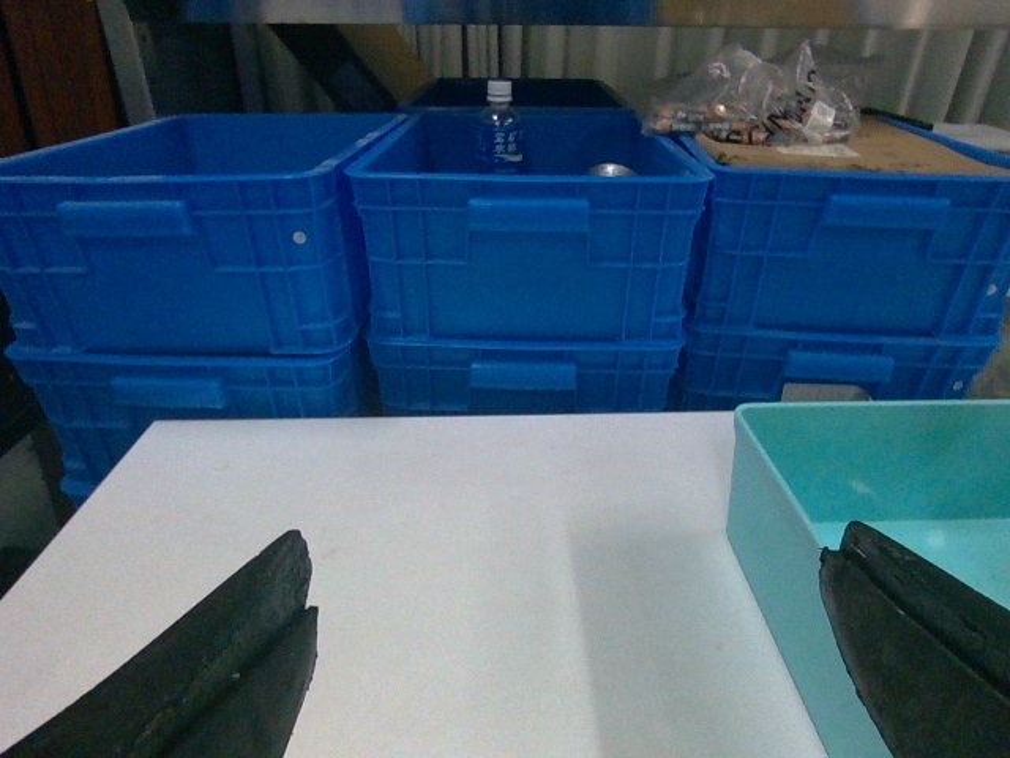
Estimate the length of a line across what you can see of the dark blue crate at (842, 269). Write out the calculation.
Actual span ≈ 15.8 cm
Opposite edges: (839, 332), (847, 173)
Span in pixels = √((847 - 839)² + (332 - 173)²) = 159 px
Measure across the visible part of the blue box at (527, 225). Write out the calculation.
Actual span ≈ 28.9 cm
Opposite edges: (365, 225), (693, 225)
Span in pixels = 693 - 365 = 328 px
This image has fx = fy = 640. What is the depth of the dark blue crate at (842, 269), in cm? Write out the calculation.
Distance from the camera = focal length × actual span / span in pixels = 640 × 15.8 / 159 = 63.6 cm
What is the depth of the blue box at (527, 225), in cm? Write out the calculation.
Distance from the camera = focal length × actual span / span in pixels = 640 × 28.9 / 328 = 56.4 cm
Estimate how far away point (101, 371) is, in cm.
58.7
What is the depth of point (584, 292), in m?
0.593
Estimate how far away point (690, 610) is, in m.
0.402
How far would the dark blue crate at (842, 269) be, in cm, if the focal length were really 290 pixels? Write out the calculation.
Distance from the camera = focal length × actual span / span in pixels = 290 × 15.8 / 159 = 28.8 cm
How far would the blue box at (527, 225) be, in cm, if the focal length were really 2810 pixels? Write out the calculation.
Distance from the camera = focal length × actual span / span in pixels = 2810 × 28.9 / 328 = 247.6 cm
